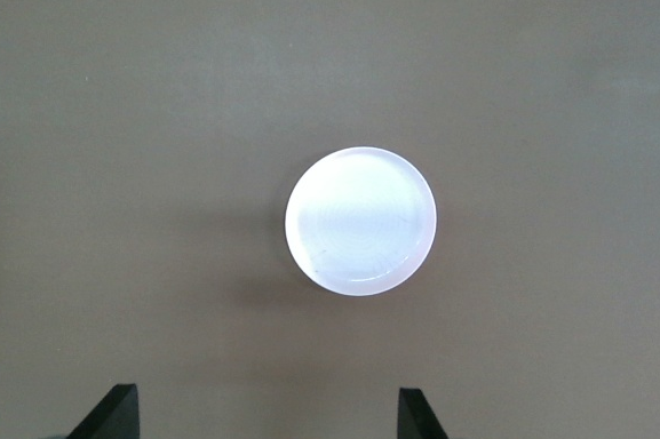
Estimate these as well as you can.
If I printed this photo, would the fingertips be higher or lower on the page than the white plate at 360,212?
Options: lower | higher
lower
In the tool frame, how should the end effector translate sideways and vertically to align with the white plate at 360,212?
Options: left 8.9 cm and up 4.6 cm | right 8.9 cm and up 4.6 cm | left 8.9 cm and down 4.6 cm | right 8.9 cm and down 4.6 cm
right 8.9 cm and up 4.6 cm
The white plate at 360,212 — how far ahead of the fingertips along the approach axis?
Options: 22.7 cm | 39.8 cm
39.8 cm
